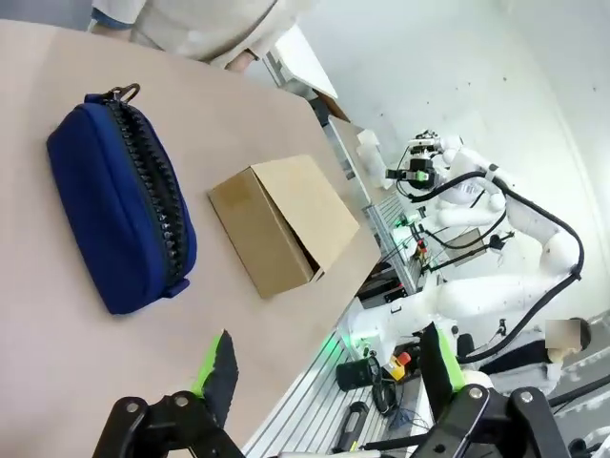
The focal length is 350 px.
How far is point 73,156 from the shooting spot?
0.815 ft

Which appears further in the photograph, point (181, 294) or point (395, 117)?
point (395, 117)

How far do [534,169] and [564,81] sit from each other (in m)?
0.939

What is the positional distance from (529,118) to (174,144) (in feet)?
11.045

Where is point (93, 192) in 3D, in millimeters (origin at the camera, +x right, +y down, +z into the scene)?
(-171, -34, 242)

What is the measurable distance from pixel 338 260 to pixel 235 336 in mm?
416

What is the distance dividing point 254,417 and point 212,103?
53.6 cm

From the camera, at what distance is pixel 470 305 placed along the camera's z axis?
0.804 metres

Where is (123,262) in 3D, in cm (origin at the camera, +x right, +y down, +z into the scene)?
(-14.0, 2.2, 24.0)

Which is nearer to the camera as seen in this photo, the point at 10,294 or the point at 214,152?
the point at 10,294

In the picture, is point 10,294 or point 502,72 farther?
point 502,72

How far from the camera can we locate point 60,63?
0.323 meters

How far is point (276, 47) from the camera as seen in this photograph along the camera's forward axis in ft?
3.670

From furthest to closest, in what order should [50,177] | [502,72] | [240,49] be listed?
[502,72]
[240,49]
[50,177]

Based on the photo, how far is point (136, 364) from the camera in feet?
0.973

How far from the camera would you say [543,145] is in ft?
8.865

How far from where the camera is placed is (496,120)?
282.8 centimetres

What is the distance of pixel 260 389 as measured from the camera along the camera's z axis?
429 millimetres

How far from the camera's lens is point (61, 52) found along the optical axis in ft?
1.071

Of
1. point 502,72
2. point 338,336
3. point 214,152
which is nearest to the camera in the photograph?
point 214,152

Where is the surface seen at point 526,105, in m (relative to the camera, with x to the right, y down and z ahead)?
(2.114, -1.231, 2.672)

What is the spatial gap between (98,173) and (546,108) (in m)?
3.617

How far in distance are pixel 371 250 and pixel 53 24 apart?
6.982 ft
